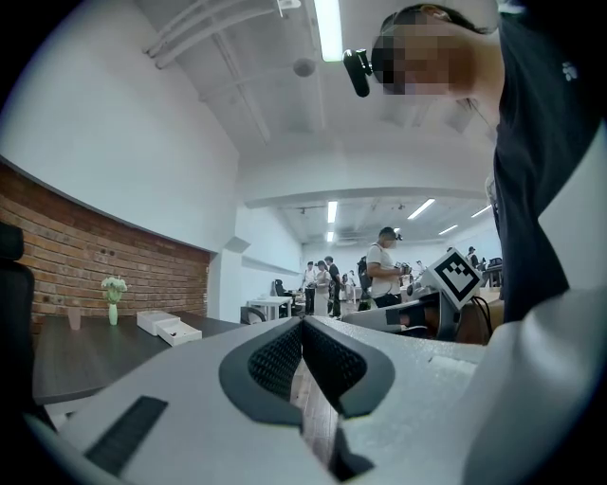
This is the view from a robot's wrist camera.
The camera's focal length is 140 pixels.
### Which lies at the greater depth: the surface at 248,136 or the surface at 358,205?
surface at 358,205

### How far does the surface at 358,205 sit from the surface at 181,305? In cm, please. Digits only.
402

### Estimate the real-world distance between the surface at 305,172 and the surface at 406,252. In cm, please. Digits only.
492

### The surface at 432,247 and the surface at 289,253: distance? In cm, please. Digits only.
541

